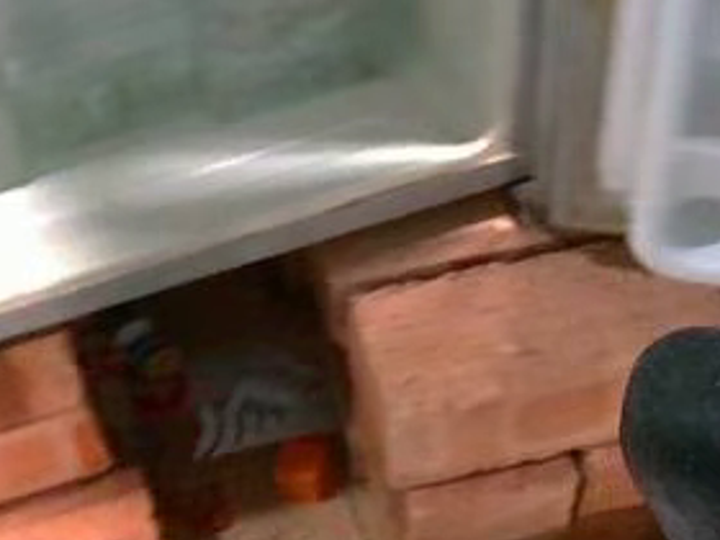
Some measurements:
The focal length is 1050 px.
Estimate how far from the lens the point at (597, 225) is.

around 54.0 cm

Need the closer of the point at (235, 45) and the point at (631, 147) to the camera.

the point at (631, 147)

Say how far the point at (147, 446) is from the point at (461, 381).

around 28.7 cm

